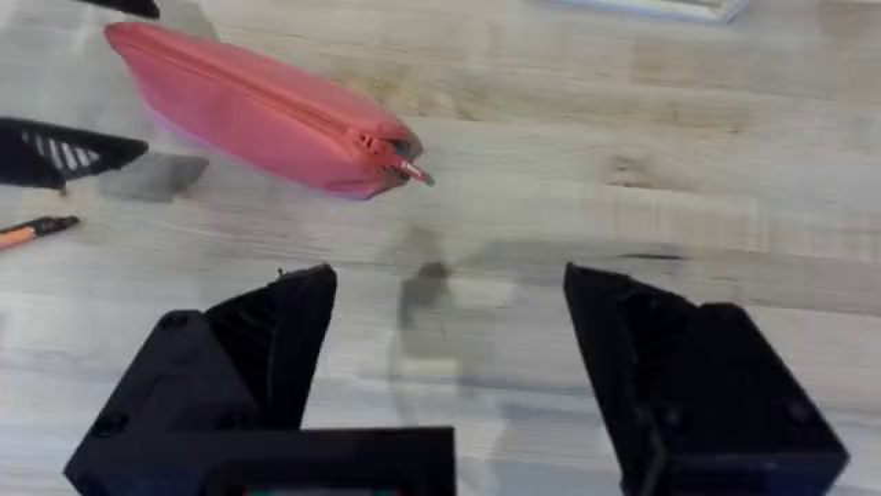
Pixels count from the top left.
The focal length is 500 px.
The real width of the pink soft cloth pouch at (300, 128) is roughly 3.2 in.
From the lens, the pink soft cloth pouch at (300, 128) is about 13.7 in away.
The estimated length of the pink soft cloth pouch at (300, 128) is 9.1 in.
